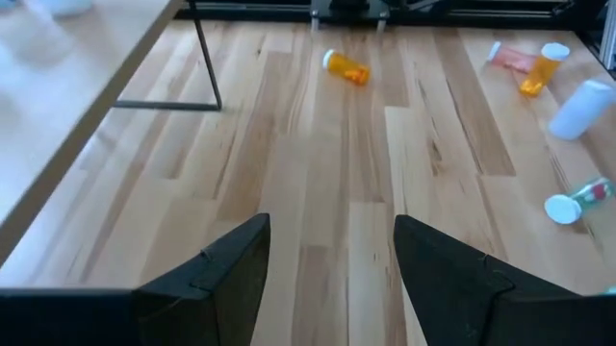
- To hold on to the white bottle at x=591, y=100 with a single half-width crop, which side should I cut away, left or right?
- Left
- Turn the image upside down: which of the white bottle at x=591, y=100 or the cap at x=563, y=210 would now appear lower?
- The white bottle
